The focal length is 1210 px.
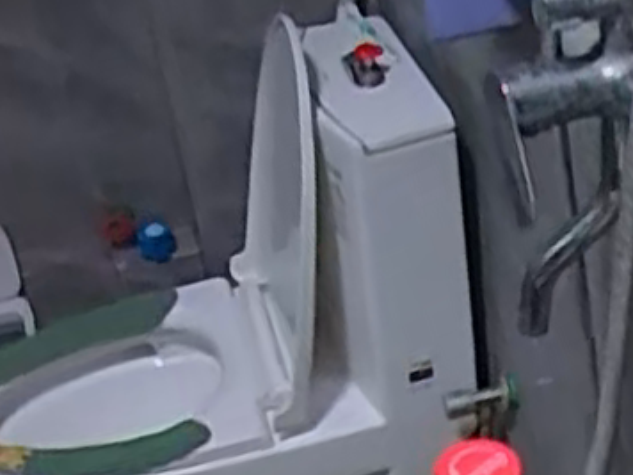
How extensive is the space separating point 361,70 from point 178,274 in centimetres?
60.6

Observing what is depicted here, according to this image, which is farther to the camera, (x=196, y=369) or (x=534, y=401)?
(x=196, y=369)

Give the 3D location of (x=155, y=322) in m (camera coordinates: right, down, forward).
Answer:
(-0.225, 0.120, 1.695)

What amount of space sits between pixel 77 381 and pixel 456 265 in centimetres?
62.1

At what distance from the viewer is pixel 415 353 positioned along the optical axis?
1.459 m

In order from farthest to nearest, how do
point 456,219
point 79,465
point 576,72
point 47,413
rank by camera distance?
point 47,413 > point 79,465 > point 456,219 > point 576,72

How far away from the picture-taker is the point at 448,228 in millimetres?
1356

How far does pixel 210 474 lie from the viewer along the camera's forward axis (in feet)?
4.836

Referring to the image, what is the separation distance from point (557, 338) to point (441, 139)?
0.276m

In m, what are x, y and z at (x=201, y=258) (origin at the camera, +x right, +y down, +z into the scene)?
(-0.194, 0.036, 2.049)

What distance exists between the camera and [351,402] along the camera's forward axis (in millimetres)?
1518

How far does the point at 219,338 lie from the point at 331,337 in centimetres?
23.6

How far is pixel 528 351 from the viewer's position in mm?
1420

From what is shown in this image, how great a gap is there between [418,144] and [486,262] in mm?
205

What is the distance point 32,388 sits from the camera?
1.664 m

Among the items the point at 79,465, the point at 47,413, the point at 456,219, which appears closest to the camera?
the point at 456,219

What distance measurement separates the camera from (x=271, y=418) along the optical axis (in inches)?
59.63

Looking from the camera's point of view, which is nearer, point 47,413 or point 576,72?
point 576,72

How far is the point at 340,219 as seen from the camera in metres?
1.407

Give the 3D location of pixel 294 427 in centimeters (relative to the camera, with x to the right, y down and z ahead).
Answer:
(-2.8, 23.8, 150.7)

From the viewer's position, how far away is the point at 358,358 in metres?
1.525

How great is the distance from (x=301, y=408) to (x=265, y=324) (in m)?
0.229
